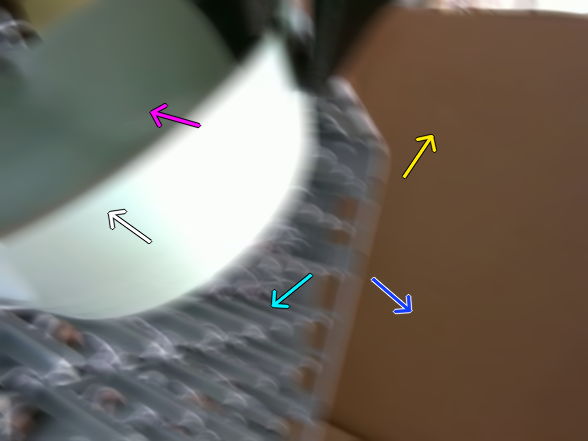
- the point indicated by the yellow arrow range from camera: 0.626 m
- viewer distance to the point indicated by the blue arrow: 0.612 m
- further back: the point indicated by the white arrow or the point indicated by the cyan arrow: the point indicated by the cyan arrow
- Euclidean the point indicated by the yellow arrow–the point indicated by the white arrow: 0.626 m
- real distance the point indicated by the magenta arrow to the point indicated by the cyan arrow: 0.308 m
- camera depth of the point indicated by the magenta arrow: 0.148 m
